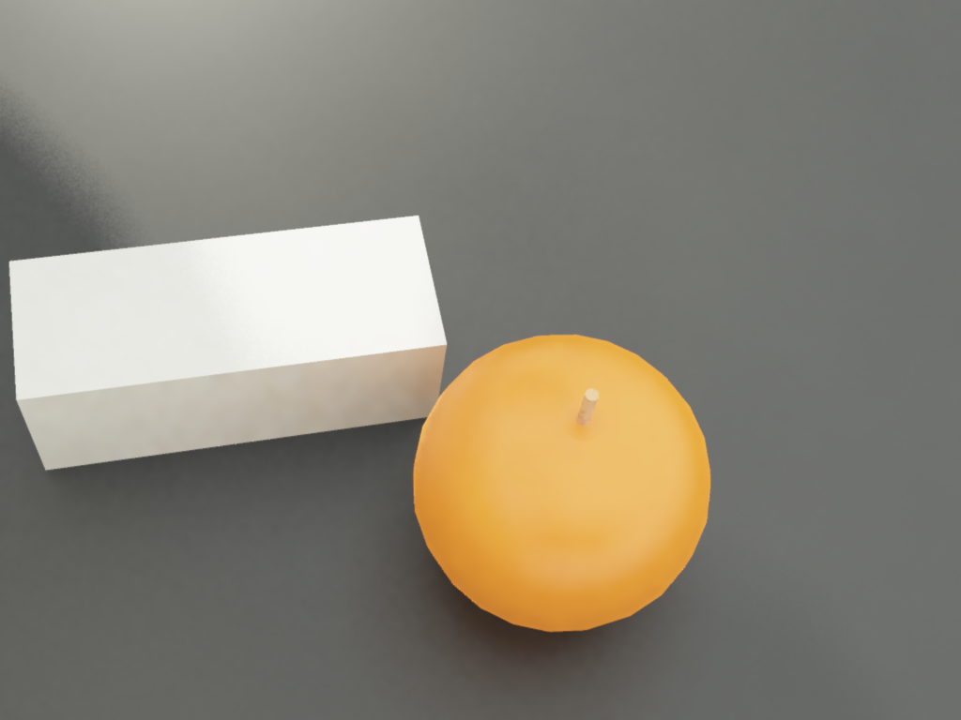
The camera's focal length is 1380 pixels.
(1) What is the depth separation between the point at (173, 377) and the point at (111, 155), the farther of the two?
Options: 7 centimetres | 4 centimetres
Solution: 7 centimetres
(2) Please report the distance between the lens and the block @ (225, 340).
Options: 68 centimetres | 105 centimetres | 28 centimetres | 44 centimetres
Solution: 28 centimetres
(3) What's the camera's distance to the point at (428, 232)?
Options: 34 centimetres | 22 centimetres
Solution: 34 centimetres
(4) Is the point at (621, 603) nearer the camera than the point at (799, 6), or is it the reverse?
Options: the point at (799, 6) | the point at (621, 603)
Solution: the point at (621, 603)
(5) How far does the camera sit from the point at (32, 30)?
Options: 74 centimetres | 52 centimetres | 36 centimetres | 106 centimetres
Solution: 36 centimetres
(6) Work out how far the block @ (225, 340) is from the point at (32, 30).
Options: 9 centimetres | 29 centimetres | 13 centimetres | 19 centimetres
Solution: 13 centimetres
